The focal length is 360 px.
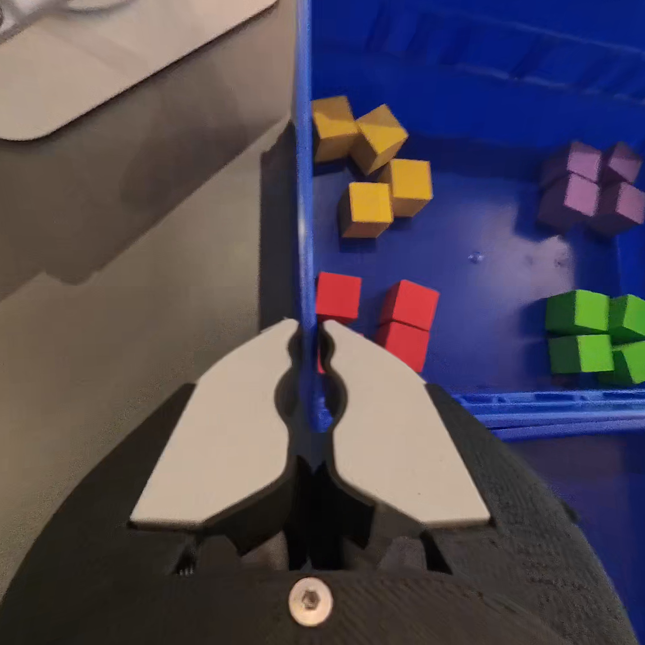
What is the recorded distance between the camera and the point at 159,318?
0.703 feet

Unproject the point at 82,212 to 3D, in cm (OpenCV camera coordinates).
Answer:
(-14.1, -6.3, 21.5)

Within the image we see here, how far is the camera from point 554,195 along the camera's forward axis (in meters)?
0.28

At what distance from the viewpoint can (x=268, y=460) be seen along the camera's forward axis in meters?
0.07

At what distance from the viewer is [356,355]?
105 mm

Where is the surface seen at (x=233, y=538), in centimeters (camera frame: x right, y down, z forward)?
(-1.6, 4.0, 6.3)

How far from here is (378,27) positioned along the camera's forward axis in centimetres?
21.0

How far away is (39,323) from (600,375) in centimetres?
37.1

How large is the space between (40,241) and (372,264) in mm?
199

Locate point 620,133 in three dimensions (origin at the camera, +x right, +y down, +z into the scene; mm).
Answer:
(219, -137, 286)

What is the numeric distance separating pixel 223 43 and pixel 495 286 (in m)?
0.25

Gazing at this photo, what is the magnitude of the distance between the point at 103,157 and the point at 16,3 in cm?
11.4

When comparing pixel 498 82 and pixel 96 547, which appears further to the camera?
pixel 498 82

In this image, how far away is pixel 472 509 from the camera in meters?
0.06

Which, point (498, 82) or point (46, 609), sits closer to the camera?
point (46, 609)

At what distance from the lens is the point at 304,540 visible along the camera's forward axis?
0.21 m

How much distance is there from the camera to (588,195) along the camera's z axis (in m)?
0.27

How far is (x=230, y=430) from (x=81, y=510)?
30 mm

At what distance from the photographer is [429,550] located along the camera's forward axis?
5.8cm

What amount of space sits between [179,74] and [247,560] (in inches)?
11.96

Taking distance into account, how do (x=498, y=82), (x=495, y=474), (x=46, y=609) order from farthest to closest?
(x=498, y=82)
(x=495, y=474)
(x=46, y=609)

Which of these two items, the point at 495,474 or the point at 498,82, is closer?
the point at 495,474

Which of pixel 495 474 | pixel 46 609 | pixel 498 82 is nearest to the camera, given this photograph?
pixel 46 609
